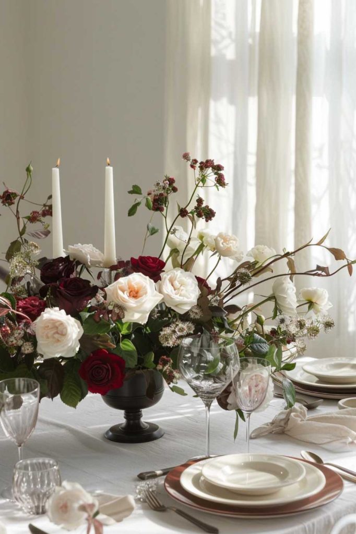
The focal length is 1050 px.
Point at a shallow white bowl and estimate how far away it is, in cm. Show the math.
Pixel: (252, 472)
Opposite edges: (201, 472), (304, 472)
Size in the image = 304 - 201 = 103 px
Real size ≈ 18.9 cm
Distance from the camera = focal length · real size / size in the image = 1050 · 18.9 / 103 = 192.7 cm
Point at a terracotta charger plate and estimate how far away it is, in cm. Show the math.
Pixel: (254, 511)
Opposite edges: (171, 496), (336, 496)
Size in the image = 336 - 171 = 165 px
Real size ≈ 29.1 cm
Distance from the camera = focal length · real size / size in the image = 1050 · 29.1 / 165 = 185.2 cm
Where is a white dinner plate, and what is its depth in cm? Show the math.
Pixel: (251, 500)
Opposite edges: (181, 485), (321, 488)
Size in the image = √((321 - 181)² + (488 - 485)²) = 140 px
Real size ≈ 25.1 cm
Distance from the camera = focal length · real size / size in the image = 1050 · 25.1 / 140 = 188.2 cm
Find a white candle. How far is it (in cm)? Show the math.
Pixel: (109, 220)
Opposite edges: (108, 157), (109, 266)
Size in the image = √((109 - 108)² + (266 - 157)²) = 109 px
Real size ≈ 23.0 cm
Distance from the camera = focal length · real size / size in the image = 1050 · 23.0 / 109 = 221.6 cm
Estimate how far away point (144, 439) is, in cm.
226.2
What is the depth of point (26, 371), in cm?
212.1
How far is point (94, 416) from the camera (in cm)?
247.2
